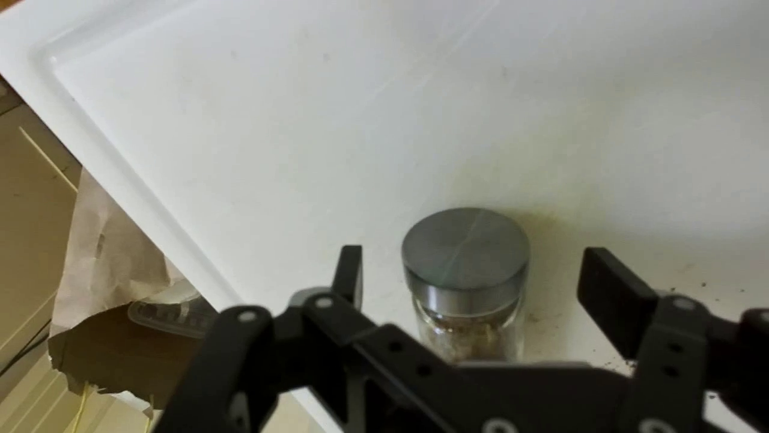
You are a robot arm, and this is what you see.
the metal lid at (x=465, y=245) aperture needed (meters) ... 0.043
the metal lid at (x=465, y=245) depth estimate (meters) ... 0.158
